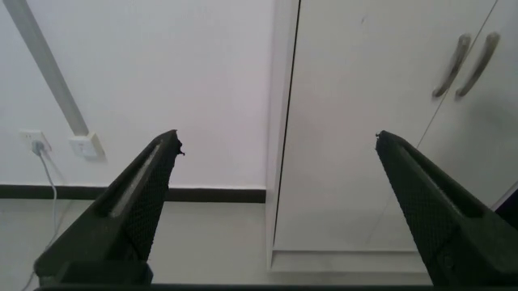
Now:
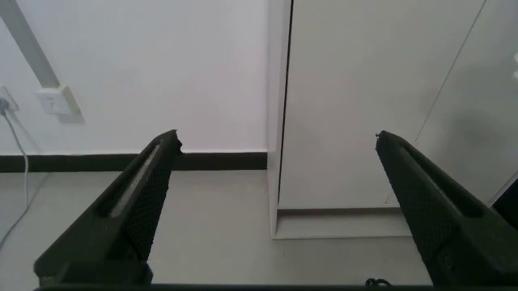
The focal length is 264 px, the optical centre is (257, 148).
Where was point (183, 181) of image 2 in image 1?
[191, 211]
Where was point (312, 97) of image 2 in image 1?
[303, 180]
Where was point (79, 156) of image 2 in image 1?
[101, 188]
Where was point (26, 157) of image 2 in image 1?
[54, 187]
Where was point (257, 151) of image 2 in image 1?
[257, 188]
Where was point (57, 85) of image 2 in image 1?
[87, 133]
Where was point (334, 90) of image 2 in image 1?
[320, 176]
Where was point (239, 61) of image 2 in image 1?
[244, 120]
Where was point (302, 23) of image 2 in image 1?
[296, 138]
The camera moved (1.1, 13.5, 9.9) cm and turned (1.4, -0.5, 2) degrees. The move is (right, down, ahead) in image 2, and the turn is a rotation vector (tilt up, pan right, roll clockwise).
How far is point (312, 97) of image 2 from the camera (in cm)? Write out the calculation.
Match in image 1: (303, 180)
Lens distortion: small
Corrected for the turn = (303, 180) rotated by (-1.4, 0.5, -2) degrees = (307, 185)
Shift in y = 185 - 97 = 88 px
Pixels from centre = 185 - 148 = 37 px
Depth = (focal length · move down - pixels from centre · move ahead) / shift = (264 · 13.5 - 37 · 9.9) / 88 = (3564 - 366.3) / 88 = 3197.7 / 88 = 36.3 cm
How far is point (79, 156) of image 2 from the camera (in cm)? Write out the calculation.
Match in image 1: (101, 188)
Lens distortion: small
Corrected for the turn = (101, 188) rotated by (-1.4, 0.5, -2) degrees = (105, 200)
Shift in y = 200 - 156 = 44 px
Pixels from centre = 200 - 148 = 52 px
Depth = (focal length · move down - pixels from centre · move ahead) / shift = (264 · 13.5 - 52 · 9.9) / 44 = (3564 - 514.8) / 44 = 3049.2 / 44 = 69.3 cm
